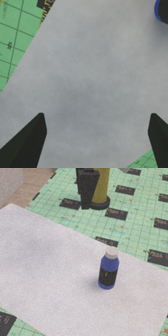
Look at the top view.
Query: Find the distance between the surface at (155,86) and the camera. I need it in centimetres.
Result: 30.0 centimetres.
Query: Which has more distance from the camera: the surface at (110,37) or the surface at (58,105)?
Result: The surface at (58,105).
Query: Estimate depth: the surface at (69,114). I need it in centimetres.
Result: 33.6 centimetres.
Query: How far away does the surface at (144,97) sit from the point where this was shot (centimetres)?
Result: 31.2 centimetres.
